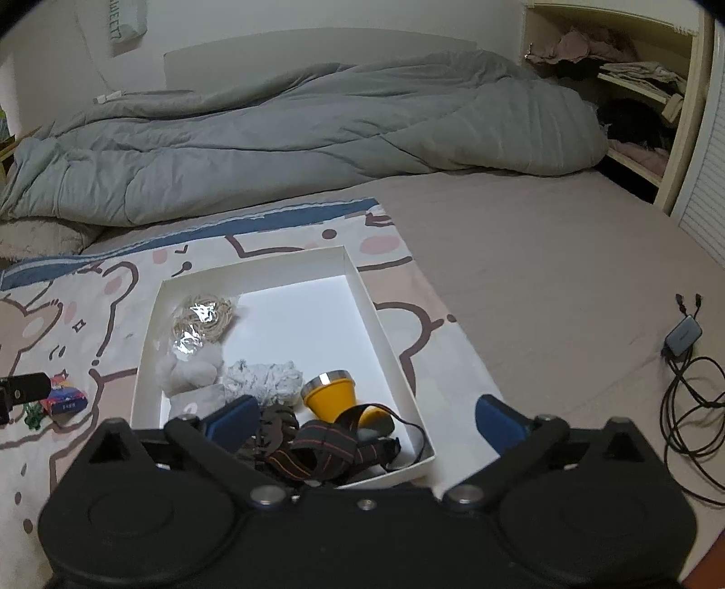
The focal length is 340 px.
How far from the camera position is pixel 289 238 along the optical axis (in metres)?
0.557

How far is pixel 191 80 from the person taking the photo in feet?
2.782

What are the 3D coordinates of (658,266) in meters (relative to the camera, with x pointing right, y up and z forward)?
(0.646, 0.109, 0.546)

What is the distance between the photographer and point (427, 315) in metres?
0.413

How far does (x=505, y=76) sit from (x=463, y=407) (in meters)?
1.178

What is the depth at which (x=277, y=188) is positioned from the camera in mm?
683

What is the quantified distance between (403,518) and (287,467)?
230 mm

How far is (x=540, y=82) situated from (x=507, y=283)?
0.947m

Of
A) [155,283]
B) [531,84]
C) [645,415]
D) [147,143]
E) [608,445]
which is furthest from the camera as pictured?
[531,84]

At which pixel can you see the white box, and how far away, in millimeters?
(380, 338), 365 millimeters

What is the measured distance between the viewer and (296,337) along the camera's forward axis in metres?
0.407

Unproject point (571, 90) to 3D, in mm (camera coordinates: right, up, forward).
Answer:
(687, 767, 809)

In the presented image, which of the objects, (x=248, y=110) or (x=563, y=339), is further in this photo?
(x=248, y=110)

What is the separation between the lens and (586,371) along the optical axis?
37.6 cm

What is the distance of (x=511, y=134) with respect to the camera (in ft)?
2.553

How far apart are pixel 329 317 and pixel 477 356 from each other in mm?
191

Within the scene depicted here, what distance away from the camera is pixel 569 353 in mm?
399

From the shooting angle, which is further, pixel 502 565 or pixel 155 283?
pixel 155 283
